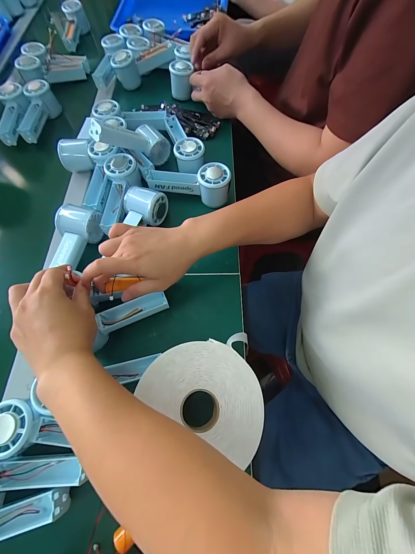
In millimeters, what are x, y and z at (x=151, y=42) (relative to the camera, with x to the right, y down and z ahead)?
(-143, -603, 614)

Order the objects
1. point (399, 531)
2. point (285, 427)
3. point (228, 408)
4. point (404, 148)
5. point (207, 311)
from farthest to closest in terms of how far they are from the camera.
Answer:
point (285, 427) → point (207, 311) → point (228, 408) → point (404, 148) → point (399, 531)

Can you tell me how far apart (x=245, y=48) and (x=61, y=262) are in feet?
1.946

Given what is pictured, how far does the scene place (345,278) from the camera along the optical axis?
11.06 inches

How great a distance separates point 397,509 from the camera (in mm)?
134

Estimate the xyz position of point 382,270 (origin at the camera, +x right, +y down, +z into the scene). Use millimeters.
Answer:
(166, -6, 226)

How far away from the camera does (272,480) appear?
40.3 cm

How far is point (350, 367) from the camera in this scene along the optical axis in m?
0.262

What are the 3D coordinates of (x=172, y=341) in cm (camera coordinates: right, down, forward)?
(-5.3, 9.8, 36.3)

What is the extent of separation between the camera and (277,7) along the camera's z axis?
816 mm

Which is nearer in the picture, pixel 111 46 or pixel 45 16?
pixel 111 46

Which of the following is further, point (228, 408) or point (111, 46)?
point (111, 46)

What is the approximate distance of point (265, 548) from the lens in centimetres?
13.7

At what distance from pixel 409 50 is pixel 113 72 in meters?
0.623

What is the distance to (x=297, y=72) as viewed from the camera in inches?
20.28

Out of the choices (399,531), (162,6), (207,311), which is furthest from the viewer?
(162,6)

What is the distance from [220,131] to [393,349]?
21.14 inches

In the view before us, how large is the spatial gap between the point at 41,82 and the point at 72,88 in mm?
111

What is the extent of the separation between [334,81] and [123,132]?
1.137 feet

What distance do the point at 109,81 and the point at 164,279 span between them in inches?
23.33

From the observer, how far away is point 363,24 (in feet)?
0.926

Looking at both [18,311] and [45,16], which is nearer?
[18,311]

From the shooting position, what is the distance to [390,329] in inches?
8.31
